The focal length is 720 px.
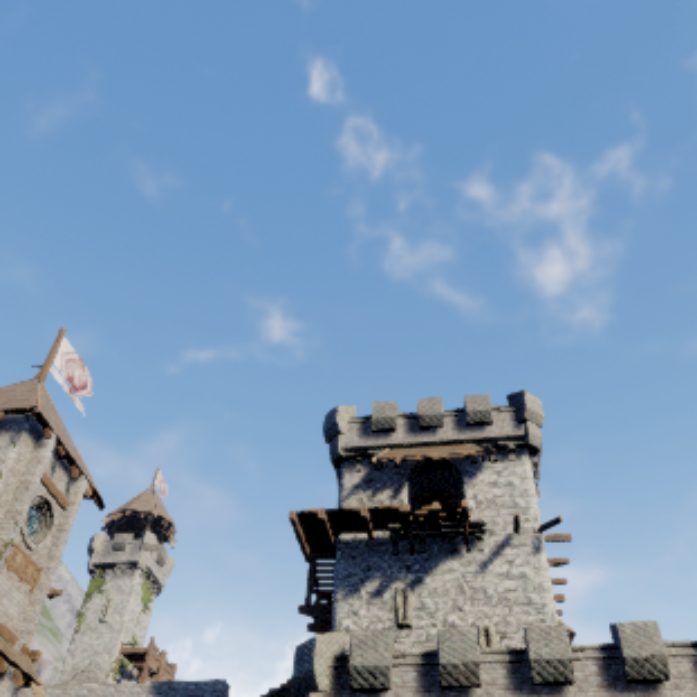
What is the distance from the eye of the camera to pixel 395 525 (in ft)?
113

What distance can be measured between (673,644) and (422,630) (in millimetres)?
11023

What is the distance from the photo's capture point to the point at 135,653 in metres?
65.7

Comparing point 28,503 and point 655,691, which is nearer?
point 655,691

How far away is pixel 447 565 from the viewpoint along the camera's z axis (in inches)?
1298

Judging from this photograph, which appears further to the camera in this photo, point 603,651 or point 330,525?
point 330,525

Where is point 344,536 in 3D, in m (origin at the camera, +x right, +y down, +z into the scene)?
(-0.14, 9.43, 34.96)

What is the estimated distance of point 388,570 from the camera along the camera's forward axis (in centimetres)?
3330

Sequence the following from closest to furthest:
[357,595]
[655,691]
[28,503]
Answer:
[655,691] → [28,503] → [357,595]

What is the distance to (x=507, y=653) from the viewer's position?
24.1 metres

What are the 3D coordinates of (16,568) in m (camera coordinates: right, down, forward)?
(-13.51, 9.19, 29.72)

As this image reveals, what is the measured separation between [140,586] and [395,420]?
4404 cm

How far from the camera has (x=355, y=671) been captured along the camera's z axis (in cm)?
2404

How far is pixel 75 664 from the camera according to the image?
64986mm

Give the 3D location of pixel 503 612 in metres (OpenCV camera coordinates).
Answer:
(6.82, 11.77, 30.97)

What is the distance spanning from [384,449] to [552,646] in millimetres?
15838

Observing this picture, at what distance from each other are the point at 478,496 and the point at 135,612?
46879mm

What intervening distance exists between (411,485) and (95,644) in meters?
43.7

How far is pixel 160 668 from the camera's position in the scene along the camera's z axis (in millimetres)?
66719

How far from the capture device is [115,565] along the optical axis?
71.2 meters

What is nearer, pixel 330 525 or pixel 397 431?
pixel 330 525

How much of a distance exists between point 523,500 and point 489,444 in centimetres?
351

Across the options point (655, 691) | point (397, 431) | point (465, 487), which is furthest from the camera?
point (397, 431)
